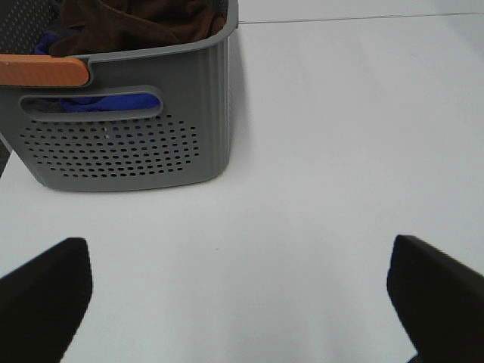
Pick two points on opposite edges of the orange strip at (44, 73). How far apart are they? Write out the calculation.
Actual span ≈ 2.4 cm
Edges: (44, 55), (44, 86)
Span in the image = 86 - 55 = 31 px
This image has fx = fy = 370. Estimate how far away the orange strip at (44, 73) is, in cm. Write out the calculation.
Depth = focal length · actual span / span in the image = 370 · 2.4 / 31 = 28.6 cm
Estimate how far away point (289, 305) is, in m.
0.35
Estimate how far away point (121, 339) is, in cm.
33.5
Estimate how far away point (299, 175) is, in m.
0.46
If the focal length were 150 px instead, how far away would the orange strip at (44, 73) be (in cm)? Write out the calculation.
Depth = focal length · actual span / span in the image = 150 · 2.4 / 31 = 11.6 cm
